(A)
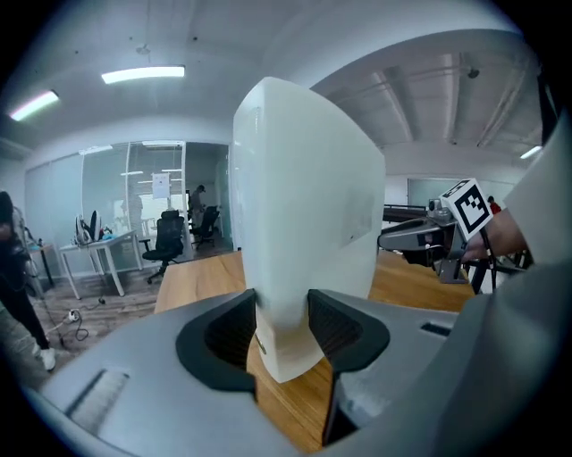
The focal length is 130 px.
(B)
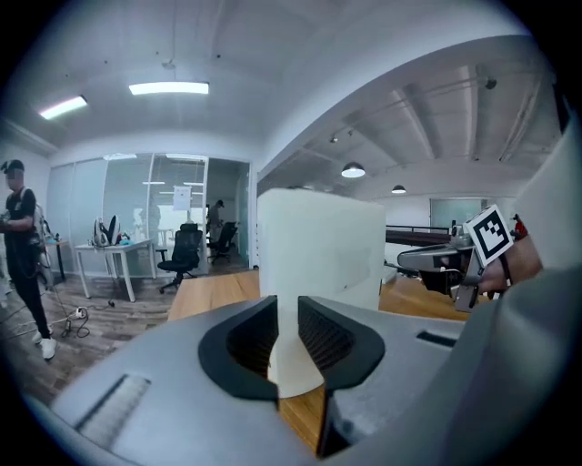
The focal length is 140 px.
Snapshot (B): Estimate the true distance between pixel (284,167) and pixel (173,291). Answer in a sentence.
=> I'd say 5.32 meters.
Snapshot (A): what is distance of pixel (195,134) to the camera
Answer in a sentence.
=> I'd say 2.05 meters.
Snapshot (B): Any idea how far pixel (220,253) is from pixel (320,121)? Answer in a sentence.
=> I get 3.66 meters.
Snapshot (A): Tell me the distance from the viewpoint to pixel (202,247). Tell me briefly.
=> 3.16 meters.
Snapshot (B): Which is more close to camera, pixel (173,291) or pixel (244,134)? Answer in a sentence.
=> Pixel (173,291) is closest.
